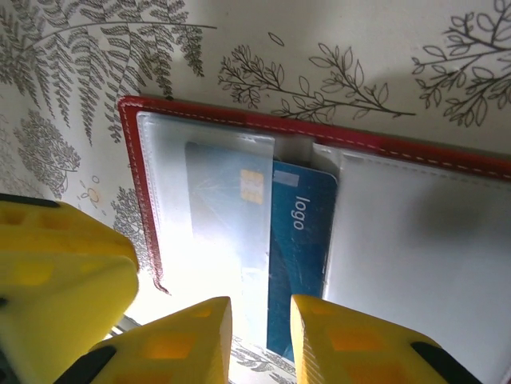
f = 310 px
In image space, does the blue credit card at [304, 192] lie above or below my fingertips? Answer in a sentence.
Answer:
The blue credit card at [304, 192] appears above the fingertips in the image.
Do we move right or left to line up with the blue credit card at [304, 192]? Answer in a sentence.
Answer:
With respect to the fingers, the blue credit card at [304, 192] is located on the right.
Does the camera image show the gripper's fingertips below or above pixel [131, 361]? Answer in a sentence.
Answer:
The gripper's fingertips appear above pixel [131, 361] in the camera image.
